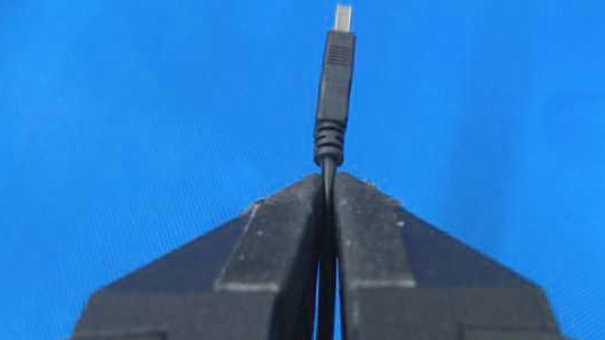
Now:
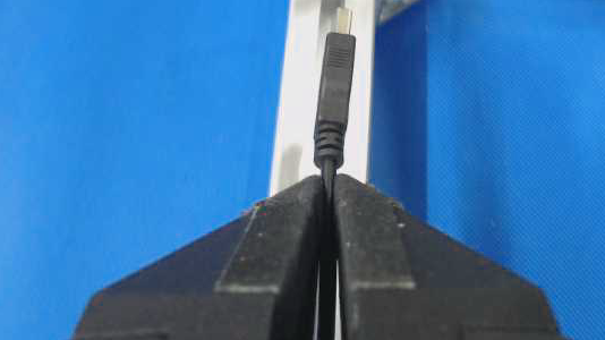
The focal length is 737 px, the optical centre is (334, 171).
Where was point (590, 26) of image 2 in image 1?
out of view
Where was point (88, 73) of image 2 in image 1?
[474, 90]
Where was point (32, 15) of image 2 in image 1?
[420, 22]
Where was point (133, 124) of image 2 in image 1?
[515, 151]
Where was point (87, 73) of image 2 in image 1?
[473, 90]
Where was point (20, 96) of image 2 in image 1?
[408, 100]
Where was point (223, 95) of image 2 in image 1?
out of view
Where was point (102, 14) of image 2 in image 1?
[488, 35]
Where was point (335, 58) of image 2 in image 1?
moved
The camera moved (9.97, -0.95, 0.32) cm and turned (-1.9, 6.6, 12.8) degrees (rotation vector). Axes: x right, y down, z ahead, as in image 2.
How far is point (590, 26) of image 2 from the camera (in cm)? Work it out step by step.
In image 1: out of view, so can't triangulate
Estimated depth ≈ 28.8 cm
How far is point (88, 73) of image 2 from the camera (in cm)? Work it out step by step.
In image 1: (474, 90)
Lens distortion: small
Corrected for the turn = (474, 90) rotated by (1.9, -6.6, -12.8) degrees = (365, 47)
Parallax in x = 365 - 88 = 277 px
Pixels from centre = 365 - 334 = 31 px
Depth = (focal length × move right - pixels from centre × move ahead) / parallax = (737 × 9.97 - 31 × 0.32) / 277 = (7347.89 - 9.92) / 277 = 7337.97 / 277 = 26.5 cm
